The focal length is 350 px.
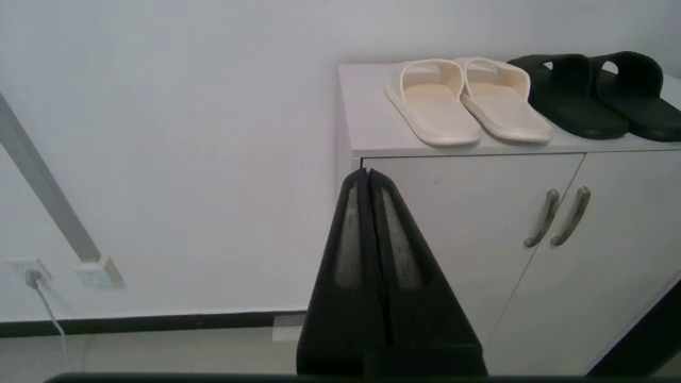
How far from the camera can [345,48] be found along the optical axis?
0.497 meters

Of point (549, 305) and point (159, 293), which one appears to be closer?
point (549, 305)

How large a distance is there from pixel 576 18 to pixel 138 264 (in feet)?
2.916

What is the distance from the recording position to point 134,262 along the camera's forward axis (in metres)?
0.702

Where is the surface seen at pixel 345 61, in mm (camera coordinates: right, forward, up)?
(8, 506, 197)

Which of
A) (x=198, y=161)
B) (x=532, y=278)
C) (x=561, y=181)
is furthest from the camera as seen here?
(x=198, y=161)

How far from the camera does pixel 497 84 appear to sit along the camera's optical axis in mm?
392

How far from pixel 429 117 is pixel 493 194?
10.4cm

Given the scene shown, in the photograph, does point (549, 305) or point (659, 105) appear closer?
point (659, 105)

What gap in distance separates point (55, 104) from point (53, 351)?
24.68 inches

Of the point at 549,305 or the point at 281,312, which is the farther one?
the point at 281,312

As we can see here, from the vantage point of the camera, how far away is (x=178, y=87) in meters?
0.505

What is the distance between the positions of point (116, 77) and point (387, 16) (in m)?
0.394

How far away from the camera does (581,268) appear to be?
0.444 metres

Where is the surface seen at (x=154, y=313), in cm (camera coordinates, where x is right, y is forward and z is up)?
(-43.5, 80.3, -27.7)

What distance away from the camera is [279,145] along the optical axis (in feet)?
1.880

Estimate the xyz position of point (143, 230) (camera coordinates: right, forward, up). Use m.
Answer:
(-0.375, 0.653, -0.066)

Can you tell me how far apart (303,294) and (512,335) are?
444mm

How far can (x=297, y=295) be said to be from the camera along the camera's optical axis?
2.646 ft

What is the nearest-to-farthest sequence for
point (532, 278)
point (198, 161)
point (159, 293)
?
1. point (532, 278)
2. point (198, 161)
3. point (159, 293)

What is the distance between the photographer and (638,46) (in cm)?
54.4

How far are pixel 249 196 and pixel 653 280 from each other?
0.628m

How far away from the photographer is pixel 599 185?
1.184 ft
